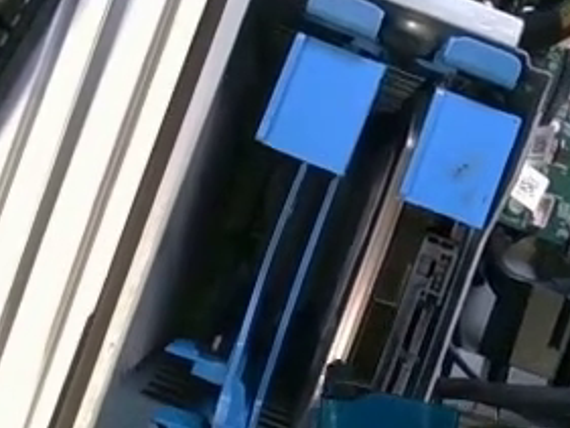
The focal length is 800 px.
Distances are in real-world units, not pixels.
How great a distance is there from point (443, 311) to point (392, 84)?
5.8cm

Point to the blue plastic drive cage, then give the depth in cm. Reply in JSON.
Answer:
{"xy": [319, 108], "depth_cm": 17.8}

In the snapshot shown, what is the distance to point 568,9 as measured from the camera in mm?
242

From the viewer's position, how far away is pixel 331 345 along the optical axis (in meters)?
0.19

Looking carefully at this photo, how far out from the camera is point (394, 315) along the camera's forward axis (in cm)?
18.4

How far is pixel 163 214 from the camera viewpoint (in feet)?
0.54

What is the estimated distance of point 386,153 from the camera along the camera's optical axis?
0.645ft

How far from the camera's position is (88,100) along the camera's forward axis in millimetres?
342

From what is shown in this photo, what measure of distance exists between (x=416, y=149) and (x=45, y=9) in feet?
0.69

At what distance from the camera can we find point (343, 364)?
18.5 centimetres

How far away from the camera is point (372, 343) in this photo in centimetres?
18.4

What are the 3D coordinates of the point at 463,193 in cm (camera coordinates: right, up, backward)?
(4.0, 0.5, -17.7)

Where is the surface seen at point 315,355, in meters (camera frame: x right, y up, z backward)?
(0.008, -0.037, -0.207)

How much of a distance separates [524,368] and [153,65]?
0.645ft

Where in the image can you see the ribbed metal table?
(157, 110)

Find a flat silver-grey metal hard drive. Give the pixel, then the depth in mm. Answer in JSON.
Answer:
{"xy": [429, 303], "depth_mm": 184}

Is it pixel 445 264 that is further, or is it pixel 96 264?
pixel 96 264

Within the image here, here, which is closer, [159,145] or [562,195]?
[159,145]

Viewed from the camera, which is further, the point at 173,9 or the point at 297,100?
the point at 173,9

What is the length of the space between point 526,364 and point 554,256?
89 mm
